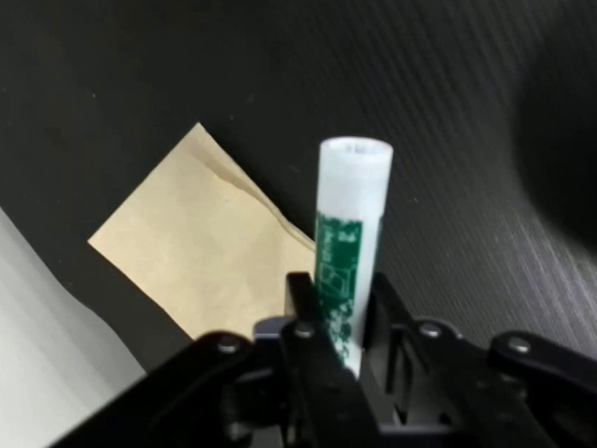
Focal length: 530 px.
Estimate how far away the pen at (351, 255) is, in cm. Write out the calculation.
Actual size ≈ 1.5 cm
Opposite edges: (316, 251), (374, 259)
Size in pixels = √((374 - 316)² + (259 - 251)²) = 59 px
Distance from the camera = focal length · actual size / size in pixels = 530 · 1.5 / 59 = 13.5 cm
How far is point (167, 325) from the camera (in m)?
0.35
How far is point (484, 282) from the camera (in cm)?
29.3
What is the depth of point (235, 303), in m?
0.33
